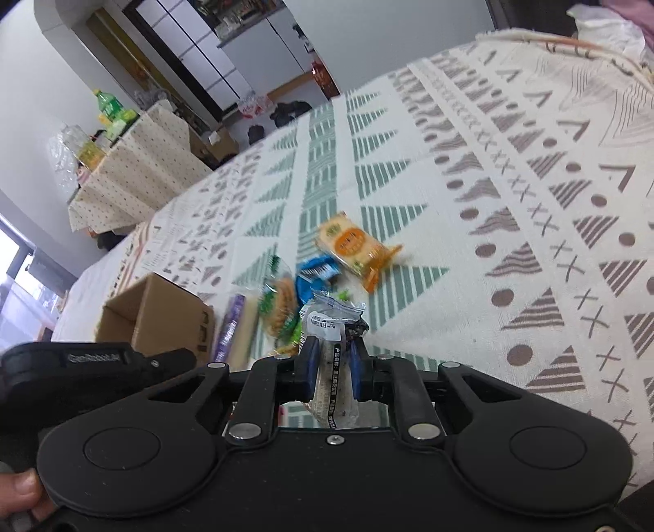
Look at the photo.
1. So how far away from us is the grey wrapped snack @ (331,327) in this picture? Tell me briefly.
In this image, the depth of the grey wrapped snack @ (331,327) is roughly 13.7 cm.
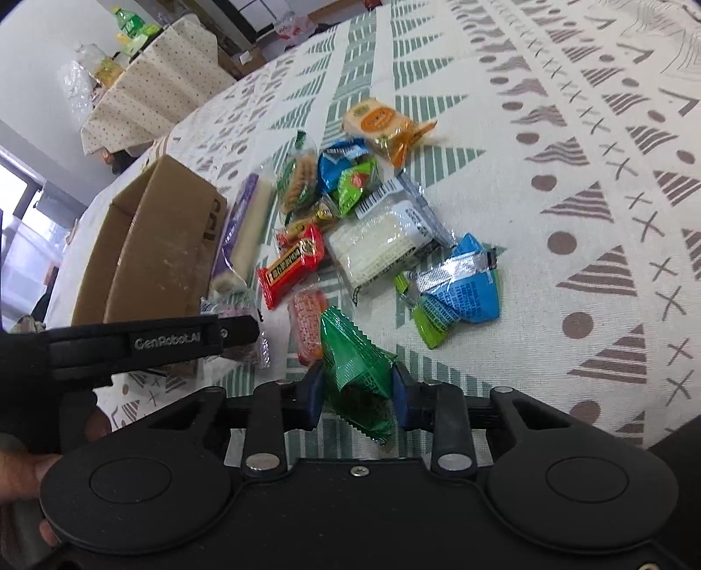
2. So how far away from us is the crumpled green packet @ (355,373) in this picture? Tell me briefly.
In this image, the depth of the crumpled green packet @ (355,373) is roughly 12.1 cm.
